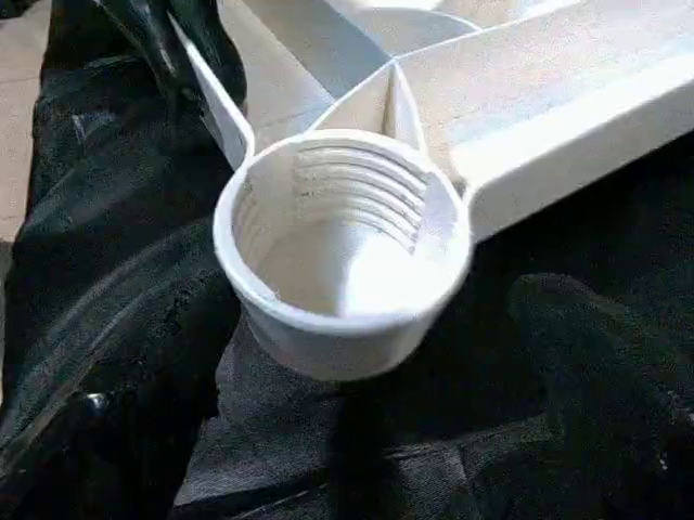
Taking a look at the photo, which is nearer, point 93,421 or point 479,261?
point 93,421

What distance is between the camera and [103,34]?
24.9 centimetres

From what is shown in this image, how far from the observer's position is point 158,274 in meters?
0.157

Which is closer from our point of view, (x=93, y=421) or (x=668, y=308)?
(x=93, y=421)

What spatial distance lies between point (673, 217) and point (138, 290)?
0.734 ft

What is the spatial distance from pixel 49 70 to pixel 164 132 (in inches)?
3.51

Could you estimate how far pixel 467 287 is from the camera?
162 mm

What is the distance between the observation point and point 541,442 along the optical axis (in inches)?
5.23

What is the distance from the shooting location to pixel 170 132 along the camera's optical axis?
0.200 meters

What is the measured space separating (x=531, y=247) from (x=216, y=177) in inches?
5.33

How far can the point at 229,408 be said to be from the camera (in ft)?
0.444

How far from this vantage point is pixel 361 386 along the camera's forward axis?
14.1cm

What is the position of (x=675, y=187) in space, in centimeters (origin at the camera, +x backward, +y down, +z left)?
(-19.6, -3.4, -15.1)

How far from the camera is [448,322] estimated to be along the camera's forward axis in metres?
0.155

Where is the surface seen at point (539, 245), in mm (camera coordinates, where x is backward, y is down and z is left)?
(-175, -7, -78)
